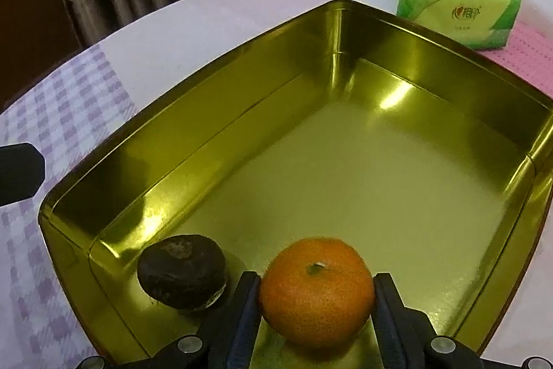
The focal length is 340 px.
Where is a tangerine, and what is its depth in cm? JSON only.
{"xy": [316, 299], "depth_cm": 10.0}
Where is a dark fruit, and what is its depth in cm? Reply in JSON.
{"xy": [182, 271], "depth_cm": 12.5}
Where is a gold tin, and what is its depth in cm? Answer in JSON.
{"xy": [502, 97], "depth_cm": 17.9}
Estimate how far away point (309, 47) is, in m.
0.221
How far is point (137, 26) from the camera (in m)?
0.306
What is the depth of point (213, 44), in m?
0.267
